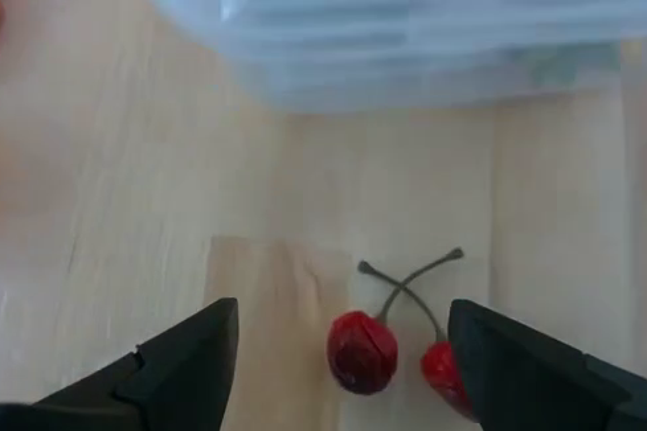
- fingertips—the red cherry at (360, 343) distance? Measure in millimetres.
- 11 millimetres.
